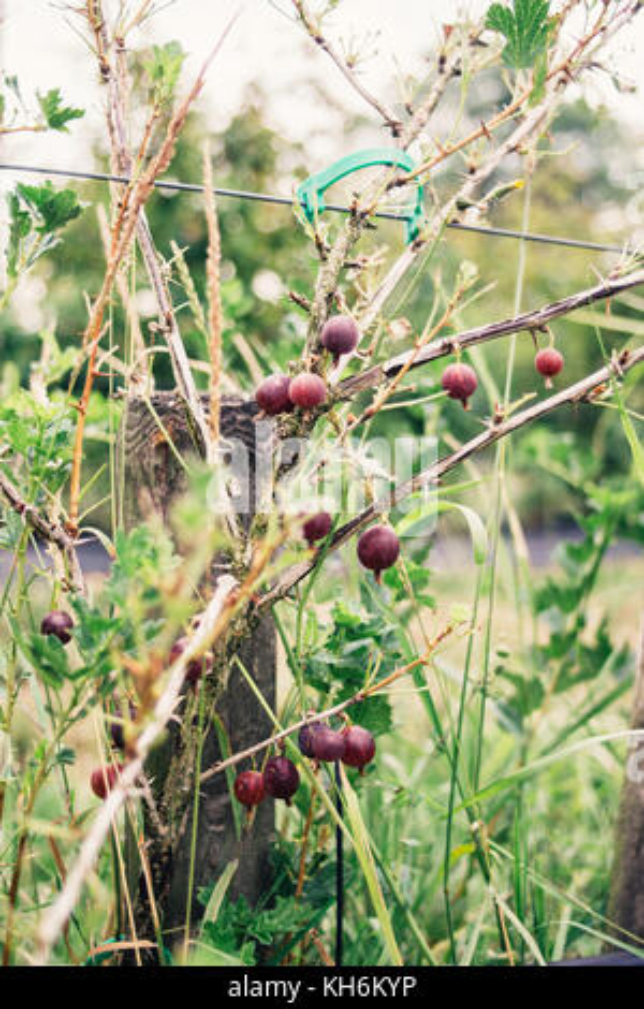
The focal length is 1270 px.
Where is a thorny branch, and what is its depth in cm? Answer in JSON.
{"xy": [132, 769], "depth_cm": 43.8}
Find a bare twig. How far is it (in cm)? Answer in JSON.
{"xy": [108, 282], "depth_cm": 55.4}
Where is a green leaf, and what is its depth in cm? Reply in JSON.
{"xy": [50, 207], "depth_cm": 59.3}
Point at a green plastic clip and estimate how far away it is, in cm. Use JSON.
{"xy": [350, 166], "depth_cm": 61.0}
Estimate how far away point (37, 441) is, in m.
0.601
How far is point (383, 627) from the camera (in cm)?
67.8
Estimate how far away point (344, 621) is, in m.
0.653
